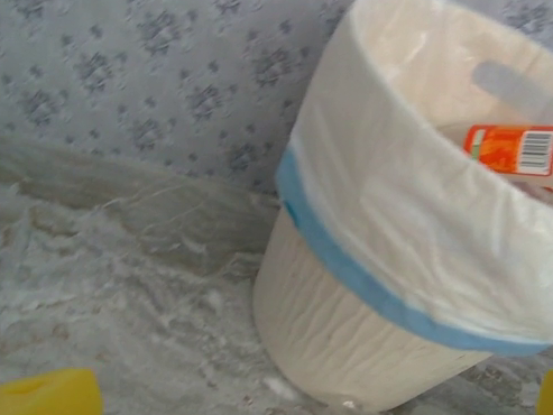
Is it the case that pixel [47, 191] is closer to the camera than the bin seen at [340, 330]? (yes/no)
=> No
Is it the case that pixel [73, 274] is closer to the camera than pixel [464, 292]? (yes/no)
=> No
Is it the case that pixel [209, 159] is closer to the camera than pixel [232, 54]? (yes/no)
=> No
What's the camera depth reading for pixel [195, 51]?
=> 46.7 cm
From pixel [232, 54], how far is the bin seen at [340, 330]?
=> 30.4 cm
What's the depth to pixel [180, 224]?
=> 50.8 cm
How far from pixel [73, 274] is pixel [47, 191]?
=> 11.0 cm
